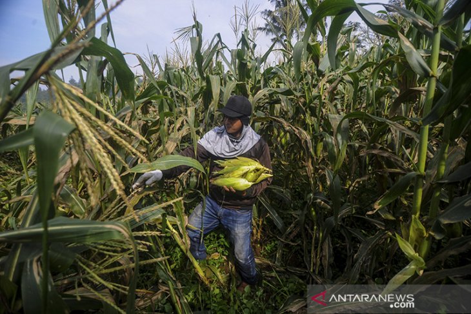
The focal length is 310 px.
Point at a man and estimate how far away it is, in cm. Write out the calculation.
Pixel: (226, 196)
Endpoints: (231, 96), (237, 287)
Span in the image = sqrt((237 - 231)^2 + (287 - 96)^2) = 191 px
Actual span ≈ 168.2 cm
Distance from the camera = focal length * actual span / span in the image = 310 * 168.2 / 191 = 273.0 cm
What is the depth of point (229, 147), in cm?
268.9
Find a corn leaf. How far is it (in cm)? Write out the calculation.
Pixel: (48, 152)
Endpoints: (43, 213), (52, 113)
Span in the image = sqrt((52 - 43)^2 + (213 - 113)^2) = 100 px
Actual span ≈ 30.5 cm
Distance from the camera = focal length * actual span / span in the image = 310 * 30.5 / 100 = 94.5 cm
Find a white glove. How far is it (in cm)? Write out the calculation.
Pixel: (148, 178)
Endpoints: (132, 186), (161, 172)
Span in the image = sqrt((161 - 132)^2 + (186 - 172)^2) = 32 px
Actual span ≈ 20.2 cm
Distance from the camera = focal length * actual span / span in the image = 310 * 20.2 / 32 = 195.7 cm
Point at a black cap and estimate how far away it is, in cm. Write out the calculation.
Pixel: (237, 107)
Endpoints: (217, 110), (251, 106)
Span in the image = sqrt((251 - 217)^2 + (110 - 106)^2) = 34 px
Actual span ≈ 27.9 cm
Distance from the camera = focal length * actual span / span in the image = 310 * 27.9 / 34 = 254.4 cm
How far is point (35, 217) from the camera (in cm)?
134.1
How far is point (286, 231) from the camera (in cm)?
287.5
